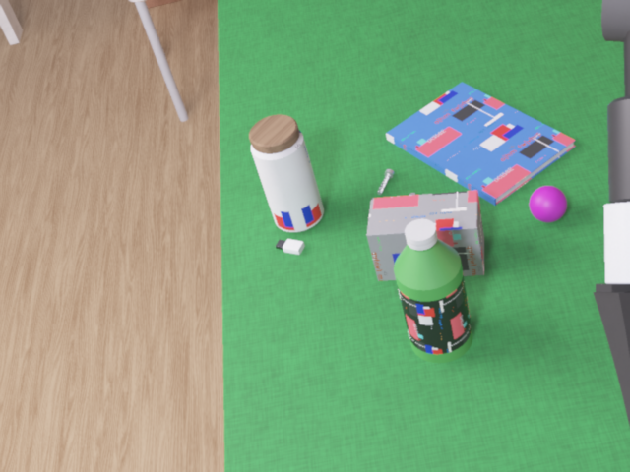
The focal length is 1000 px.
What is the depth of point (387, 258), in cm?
112.7
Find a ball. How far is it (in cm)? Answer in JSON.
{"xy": [547, 204], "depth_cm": 113.6}
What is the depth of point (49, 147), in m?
3.187
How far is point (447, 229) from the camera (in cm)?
108.4
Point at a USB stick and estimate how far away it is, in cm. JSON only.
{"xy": [290, 246], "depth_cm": 121.7}
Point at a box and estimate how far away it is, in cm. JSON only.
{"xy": [447, 217], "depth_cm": 109.7}
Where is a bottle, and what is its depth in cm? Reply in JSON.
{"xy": [433, 295], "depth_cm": 98.0}
